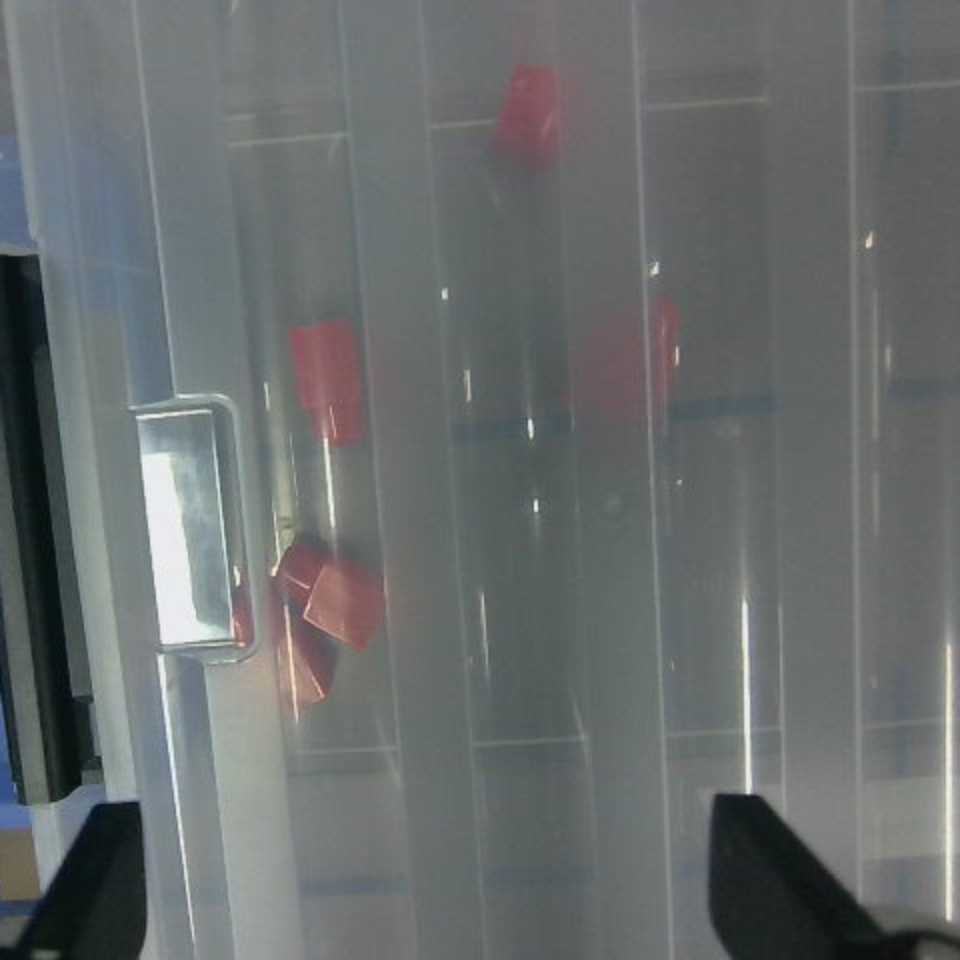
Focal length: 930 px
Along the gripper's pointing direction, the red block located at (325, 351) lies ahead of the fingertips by two hundred ninety-five millimetres.
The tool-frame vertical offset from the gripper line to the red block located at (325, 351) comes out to eighty-eight millimetres up.
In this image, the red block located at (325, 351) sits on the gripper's left.
